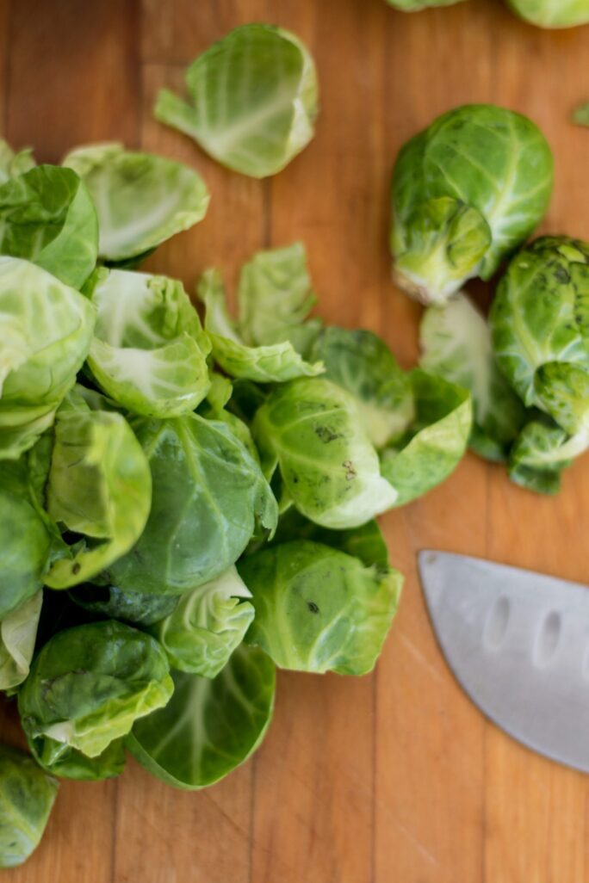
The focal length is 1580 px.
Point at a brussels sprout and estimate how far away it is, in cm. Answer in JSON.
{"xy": [465, 198], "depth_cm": 33.2}
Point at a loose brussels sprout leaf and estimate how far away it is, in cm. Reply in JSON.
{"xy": [95, 490], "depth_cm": 28.0}
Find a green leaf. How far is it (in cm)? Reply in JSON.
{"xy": [247, 100], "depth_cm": 34.1}
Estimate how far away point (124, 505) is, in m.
0.276
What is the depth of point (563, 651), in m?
0.334
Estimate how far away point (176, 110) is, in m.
0.342
